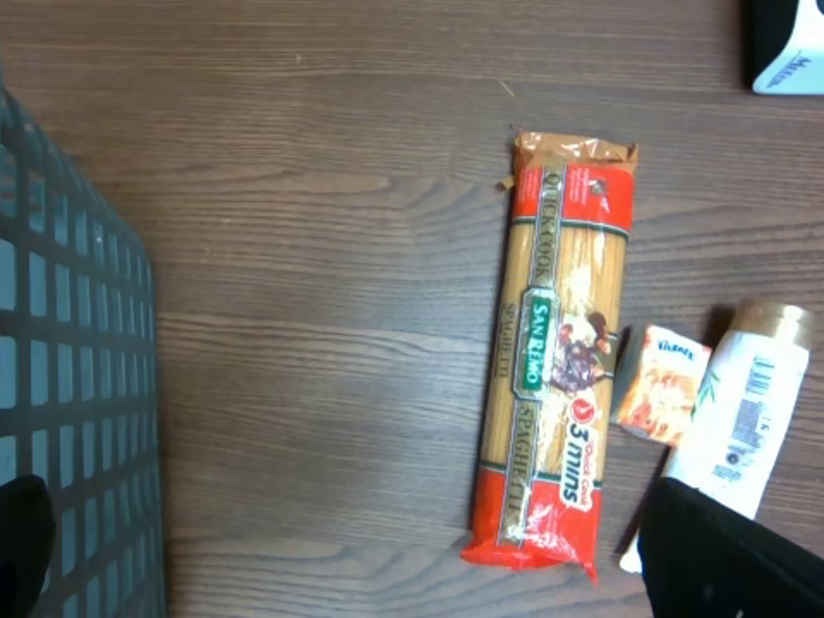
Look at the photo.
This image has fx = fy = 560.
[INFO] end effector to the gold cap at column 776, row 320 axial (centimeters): 26.1
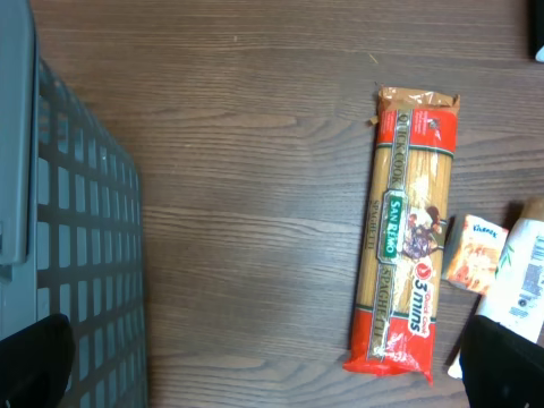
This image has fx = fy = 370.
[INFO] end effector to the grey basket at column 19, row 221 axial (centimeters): 6.7
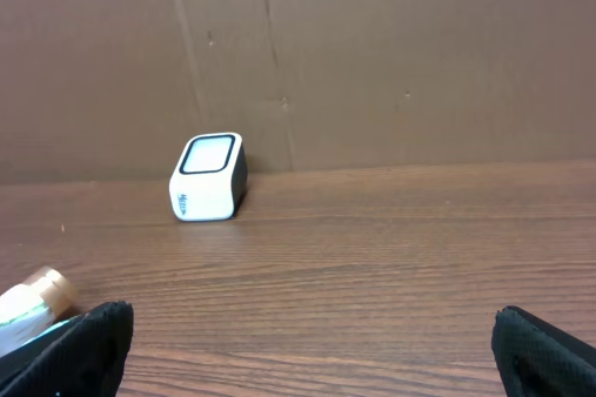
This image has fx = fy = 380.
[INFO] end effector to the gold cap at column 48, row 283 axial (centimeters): 20.8
